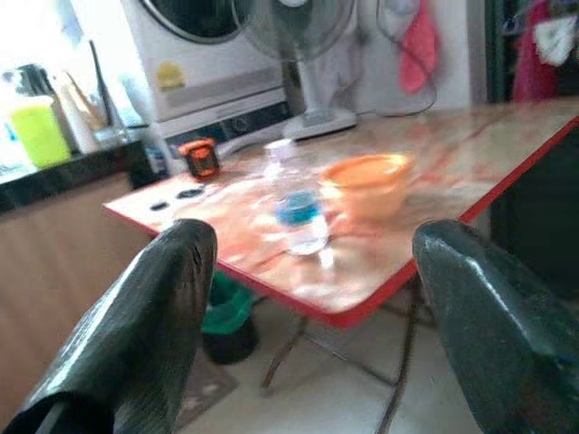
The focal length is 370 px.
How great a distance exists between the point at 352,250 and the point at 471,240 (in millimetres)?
334

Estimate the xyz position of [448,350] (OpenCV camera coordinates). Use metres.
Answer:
(0.036, 0.031, 0.085)

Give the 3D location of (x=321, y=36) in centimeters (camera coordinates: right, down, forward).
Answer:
(8.6, -51.9, 105.1)

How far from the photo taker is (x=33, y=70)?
1279 mm

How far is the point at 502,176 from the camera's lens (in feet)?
1.653

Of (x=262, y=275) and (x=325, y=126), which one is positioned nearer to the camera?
(x=262, y=275)

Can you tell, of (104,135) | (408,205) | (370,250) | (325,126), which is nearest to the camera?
(370,250)

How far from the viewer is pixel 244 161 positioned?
1.006 metres

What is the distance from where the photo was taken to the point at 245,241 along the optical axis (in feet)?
1.654

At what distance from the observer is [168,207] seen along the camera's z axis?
0.765 m

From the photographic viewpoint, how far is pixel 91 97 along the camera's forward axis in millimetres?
1233

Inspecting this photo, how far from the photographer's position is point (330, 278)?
0.374 meters

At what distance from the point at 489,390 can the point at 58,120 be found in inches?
56.36

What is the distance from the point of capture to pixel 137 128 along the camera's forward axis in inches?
52.31

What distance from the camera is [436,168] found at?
1.942 ft

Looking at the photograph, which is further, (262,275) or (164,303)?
(262,275)

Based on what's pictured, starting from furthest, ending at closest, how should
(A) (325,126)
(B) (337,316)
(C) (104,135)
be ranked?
(C) (104,135) → (A) (325,126) → (B) (337,316)

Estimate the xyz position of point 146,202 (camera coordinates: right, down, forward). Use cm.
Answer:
(-33.7, -3.5, 85.3)

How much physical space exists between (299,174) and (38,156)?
928 millimetres

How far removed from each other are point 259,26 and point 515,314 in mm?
1136

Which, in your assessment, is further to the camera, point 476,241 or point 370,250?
point 370,250

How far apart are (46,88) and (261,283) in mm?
1337

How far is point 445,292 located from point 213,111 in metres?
1.310
